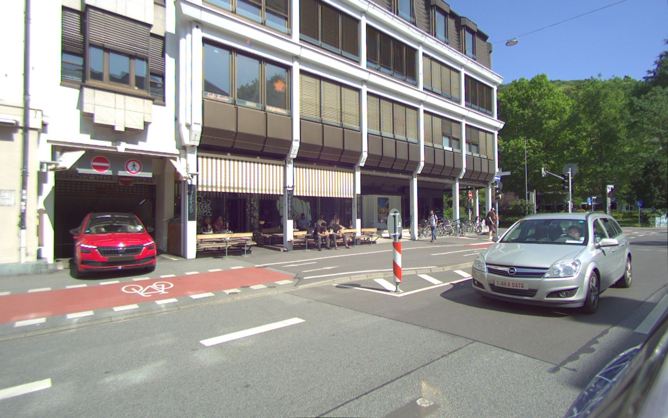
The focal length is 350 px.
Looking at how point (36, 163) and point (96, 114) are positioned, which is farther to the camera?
point (96, 114)

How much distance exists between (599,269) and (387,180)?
17050mm

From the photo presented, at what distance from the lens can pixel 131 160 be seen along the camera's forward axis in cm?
1123

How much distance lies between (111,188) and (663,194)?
167ft

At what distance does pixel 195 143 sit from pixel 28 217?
190 inches

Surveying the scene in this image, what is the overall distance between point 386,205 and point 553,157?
6001cm

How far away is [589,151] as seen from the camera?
2508 inches

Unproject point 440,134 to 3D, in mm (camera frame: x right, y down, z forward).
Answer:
(6722, -4105, 20980)

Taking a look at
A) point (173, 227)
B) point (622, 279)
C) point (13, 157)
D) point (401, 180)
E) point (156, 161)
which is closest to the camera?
point (622, 279)

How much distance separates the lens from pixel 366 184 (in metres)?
21.2

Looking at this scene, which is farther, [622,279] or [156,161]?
[156,161]

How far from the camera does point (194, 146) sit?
38.9 ft

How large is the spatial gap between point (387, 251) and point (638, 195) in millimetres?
41594

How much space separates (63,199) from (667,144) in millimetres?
63953

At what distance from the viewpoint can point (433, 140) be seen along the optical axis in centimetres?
2054

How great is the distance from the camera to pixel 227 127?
12112mm

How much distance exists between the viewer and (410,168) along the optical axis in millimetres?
19189

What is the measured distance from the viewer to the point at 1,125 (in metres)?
8.45

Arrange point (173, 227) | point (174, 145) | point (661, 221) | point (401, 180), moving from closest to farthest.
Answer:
point (174, 145), point (173, 227), point (401, 180), point (661, 221)

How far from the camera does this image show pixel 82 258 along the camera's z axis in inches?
318

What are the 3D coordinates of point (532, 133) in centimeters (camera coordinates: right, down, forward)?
(4533, -1531, 7714)

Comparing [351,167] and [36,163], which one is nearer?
[36,163]

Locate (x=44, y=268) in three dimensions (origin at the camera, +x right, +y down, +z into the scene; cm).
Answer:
(-730, 155, 883)
